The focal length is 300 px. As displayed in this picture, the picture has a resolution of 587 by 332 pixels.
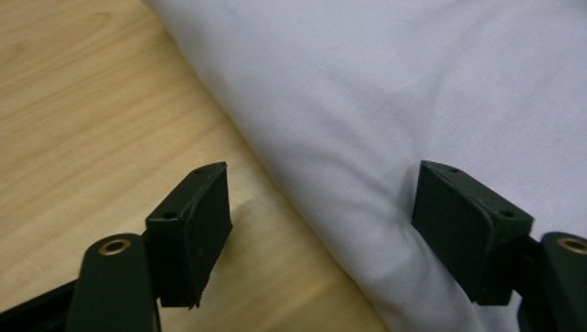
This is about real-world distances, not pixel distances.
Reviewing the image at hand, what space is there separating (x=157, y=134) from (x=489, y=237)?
0.120 metres

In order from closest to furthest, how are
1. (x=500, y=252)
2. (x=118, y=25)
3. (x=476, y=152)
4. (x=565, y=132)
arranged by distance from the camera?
1. (x=500, y=252)
2. (x=476, y=152)
3. (x=565, y=132)
4. (x=118, y=25)

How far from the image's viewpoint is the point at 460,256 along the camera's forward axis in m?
0.074

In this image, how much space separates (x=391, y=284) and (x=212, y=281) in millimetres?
57

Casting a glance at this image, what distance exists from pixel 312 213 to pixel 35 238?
99 mm

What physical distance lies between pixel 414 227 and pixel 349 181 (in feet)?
0.083

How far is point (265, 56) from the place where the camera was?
0.396 ft

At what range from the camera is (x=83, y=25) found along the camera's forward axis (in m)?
0.154

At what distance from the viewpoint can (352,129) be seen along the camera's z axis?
0.318 feet

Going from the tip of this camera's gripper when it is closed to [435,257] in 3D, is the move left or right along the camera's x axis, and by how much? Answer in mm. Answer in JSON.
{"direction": "right", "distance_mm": 31}

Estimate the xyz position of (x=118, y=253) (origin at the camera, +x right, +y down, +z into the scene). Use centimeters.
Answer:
(-3.6, 1.8, 6.1)

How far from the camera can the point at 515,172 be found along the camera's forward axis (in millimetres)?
107

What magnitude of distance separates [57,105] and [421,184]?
5.99 inches

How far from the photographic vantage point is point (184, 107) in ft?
0.432

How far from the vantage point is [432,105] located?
116 mm

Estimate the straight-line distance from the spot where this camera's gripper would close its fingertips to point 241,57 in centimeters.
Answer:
6.0

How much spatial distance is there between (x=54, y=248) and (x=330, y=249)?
97 millimetres

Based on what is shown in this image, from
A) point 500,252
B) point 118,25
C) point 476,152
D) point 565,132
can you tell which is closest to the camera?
point 500,252

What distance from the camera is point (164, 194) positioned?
0.114 meters

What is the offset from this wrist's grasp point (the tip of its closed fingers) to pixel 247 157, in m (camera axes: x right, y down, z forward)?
(-0.028, -0.011, 0.007)

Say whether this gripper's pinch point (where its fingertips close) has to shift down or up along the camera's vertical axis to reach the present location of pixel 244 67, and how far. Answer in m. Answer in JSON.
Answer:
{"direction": "up", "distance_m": 0.047}

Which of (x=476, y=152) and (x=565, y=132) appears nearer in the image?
(x=476, y=152)

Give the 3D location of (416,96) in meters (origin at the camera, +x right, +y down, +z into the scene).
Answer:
(0.047, -0.027, 0.114)

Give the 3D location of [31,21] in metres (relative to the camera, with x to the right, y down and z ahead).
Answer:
(-0.136, -0.075, 0.155)

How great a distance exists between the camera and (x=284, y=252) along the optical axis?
0.105m

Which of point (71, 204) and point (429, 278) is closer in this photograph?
point (429, 278)

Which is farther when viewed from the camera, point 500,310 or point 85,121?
point 85,121
